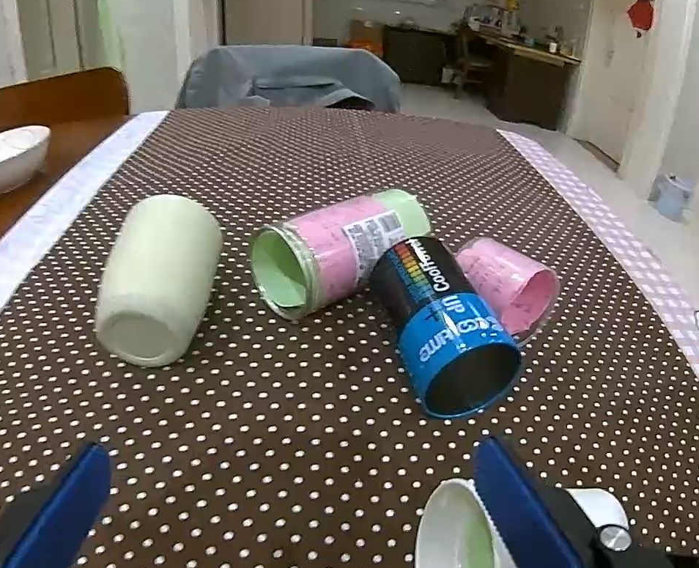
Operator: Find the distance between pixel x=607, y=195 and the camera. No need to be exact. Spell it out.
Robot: two hundred seventy-four centimetres
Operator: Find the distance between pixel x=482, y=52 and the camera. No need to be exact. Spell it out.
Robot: three hundred ninety-eight centimetres
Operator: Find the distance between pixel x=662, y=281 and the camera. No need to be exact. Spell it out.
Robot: forty-four centimetres
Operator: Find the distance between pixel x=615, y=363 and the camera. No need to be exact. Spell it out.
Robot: thirty-two centimetres
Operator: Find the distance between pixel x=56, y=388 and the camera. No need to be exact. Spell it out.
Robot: twenty-four centimetres
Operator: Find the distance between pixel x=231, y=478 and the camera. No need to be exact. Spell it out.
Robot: twenty-one centimetres
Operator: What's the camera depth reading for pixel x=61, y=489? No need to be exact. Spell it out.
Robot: seven centimetres
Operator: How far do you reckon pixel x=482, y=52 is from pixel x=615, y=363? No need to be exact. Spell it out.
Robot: four hundred fifty-one centimetres
